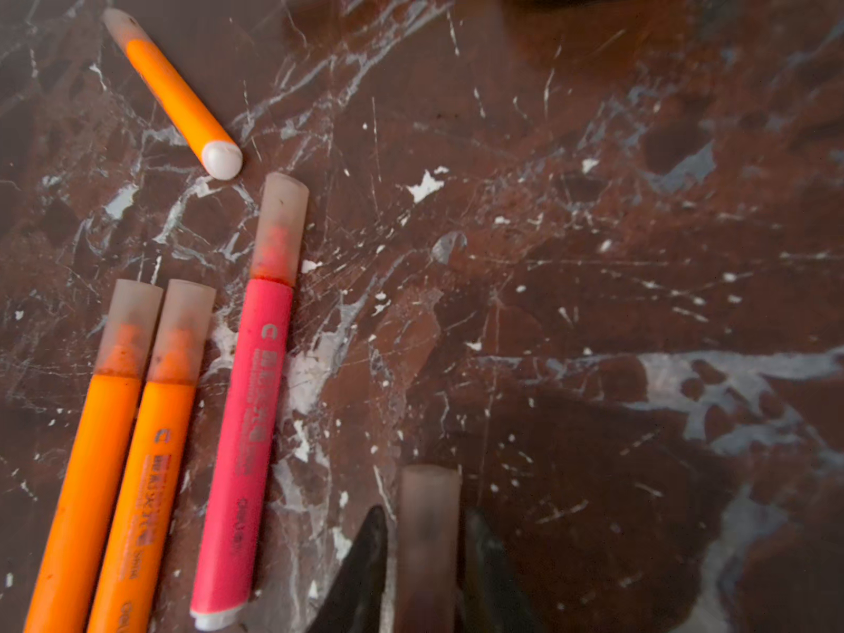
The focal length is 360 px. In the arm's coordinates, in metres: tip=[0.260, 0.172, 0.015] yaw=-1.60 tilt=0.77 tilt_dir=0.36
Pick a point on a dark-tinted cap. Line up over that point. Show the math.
Dark-tinted cap: pixel (429, 526)
Spot straight below the gripper: (416, 522)
Gap right in the picture ≈ 0.004 m
Gap up in the picture ≈ 0.000 m
Picture right, in the arm's axes = (cos(yaw), sin(yaw)) = (cos(-1.60), sin(-1.60)) = (-0.029, -1.000)
Picture up, in the arm's axes = (-sin(yaw), cos(yaw)) = (1.000, -0.029)
Move = gap right × picture right + gap up × picture up = 0.004 × (-0.029, -1.000) + 0.000 × (1.000, -0.029) = (0.000, -0.004) m
New position = tip + move = (0.260, 0.172) + (0.000, -0.004) = (0.260, 0.168) m
Length of the move = √(0.000² + (-0.004)²) = 0.004 m
Lined up to begin with (within 0.02 m)? 0.004 < 0.02, so yes
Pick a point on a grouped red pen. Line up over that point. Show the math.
Grouped red pen: pixel (249, 418)
Spot straight below the gripper: (416, 522)
Gap right in the picture ≈ -0.054 m
Gap up in the picture ≈ 0.025 m
Picture right, in the arm's axes = (cos(yaw), sin(yaw)) = (cos(-1.60), sin(-1.60)) = (-0.029, -1.000)
Picture up, in the arm's axes = (-sin(yaw), cos(yaw)) = (1.000, -0.029)
Move = gap right × picture right + gap up × picture up = -0.054 × (-0.029, -1.000) + 0.025 × (1.000, -0.029) = (0.027, 0.053) m
New position = tip + move = (0.260, 0.172) + (0.027, 0.053) = (0.287, 0.225) m
Length of the move = √(0.027² + 0.053²) = 0.059 m
Lined up to begin with (within 0.02 m)? 0.059 ≥ 0.02, so no
